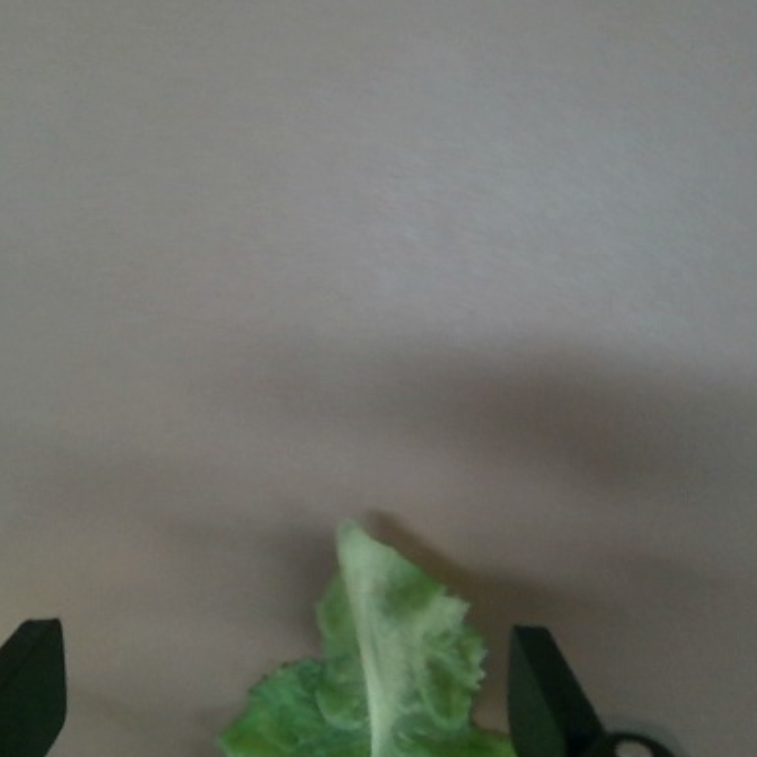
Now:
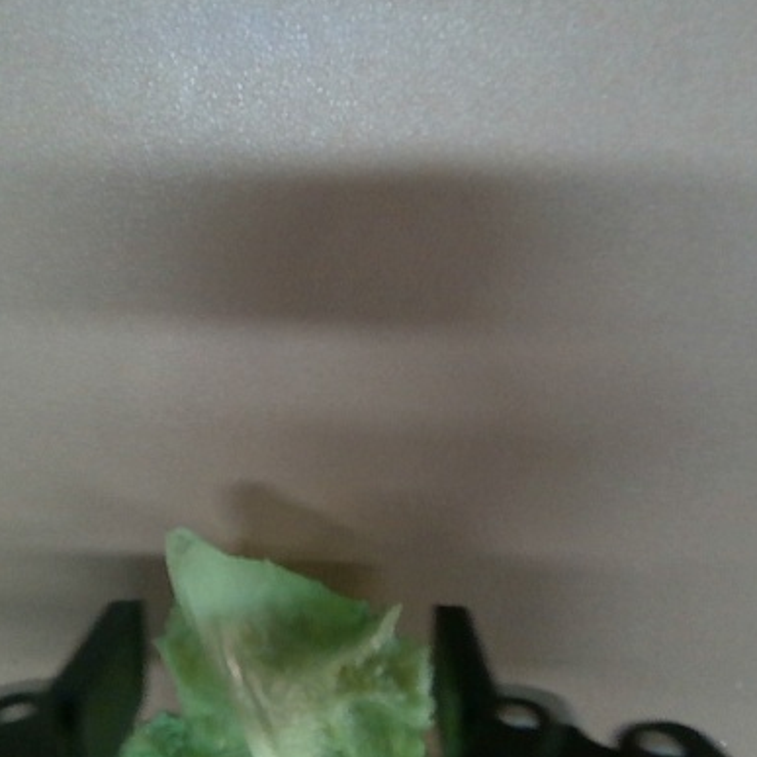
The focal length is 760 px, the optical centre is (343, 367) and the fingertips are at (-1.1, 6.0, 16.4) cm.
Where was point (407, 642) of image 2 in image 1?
[469, 628]
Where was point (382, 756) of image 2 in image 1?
[443, 703]
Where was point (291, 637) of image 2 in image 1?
[399, 598]
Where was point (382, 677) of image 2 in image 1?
[450, 647]
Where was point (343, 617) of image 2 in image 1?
[431, 596]
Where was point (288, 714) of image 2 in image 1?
[389, 652]
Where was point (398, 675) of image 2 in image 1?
[460, 648]
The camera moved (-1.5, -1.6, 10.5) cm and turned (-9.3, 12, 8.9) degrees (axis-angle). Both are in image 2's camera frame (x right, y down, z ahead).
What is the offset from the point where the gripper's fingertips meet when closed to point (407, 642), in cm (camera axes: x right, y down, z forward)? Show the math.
In image 1: (469, 628)
Lens distortion: small
Corrected for the turn = (469, 628) rotated by (9.3, -12, -8.9) degrees = (335, 484)
Shift in y = 484 - 642 = -158 px
Pixels from centre = 484 - 367 = 117 px
Depth = (focal length * move down - pixels from centre * move ahead) / shift = (760 * (-1.6) - 117 * 10.5) / (-158) = (-1216 - 1228.5) / (-158) = -2444.5 / (-158) = 15.5 cm
Right of the camera = (x - centre x) * depth / focal length = (407 - 343) * 15.5 / 760 = 1.3 cm
Down from the camera = (y - centre y) * depth / focal length = (642 - 367) * 15.5 / 760 = 5.6 cm
From the fingertips = (right, down, depth) - fingertips = (1.3, 5.6, 15.5) - (-1.1, 6.0, 16.4) = (2.4, -0.4, -0.9) cm
Between the fingers? maybe
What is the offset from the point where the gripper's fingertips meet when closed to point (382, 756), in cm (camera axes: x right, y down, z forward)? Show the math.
In image 1: (443, 703)
Lens distortion: small
Corrected for the turn = (443, 703) rotated by (9.3, -12, -8.9) degrees = (321, 556)
Shift in y = 556 - 756 = -200 px
Pixels from centre = 556 - 367 = 189 px
Depth = (focal length * move down - pixels from centre * move ahead) / shift = (760 * (-1.6) - 189 * 10.5) / (-200) = (-1216 - 1984.5) / (-200) = -3200.5 / (-200) = 16.0 cm
Right of the camera = (x - centre x) * depth / focal length = (382 - 343) * 16.0 / 760 = 0.8 cm
Down from the camera = (y - centre y) * depth / focal length = (756 - 367) * 16.0 / 760 = 8.2 cm
From the fingertips = (right, down, depth) - fingertips = (0.8, 8.2, 16.0) - (-1.1, 6.0, 16.4) = (1.9, 2.2, -0.4) cm
Between the fingers? no
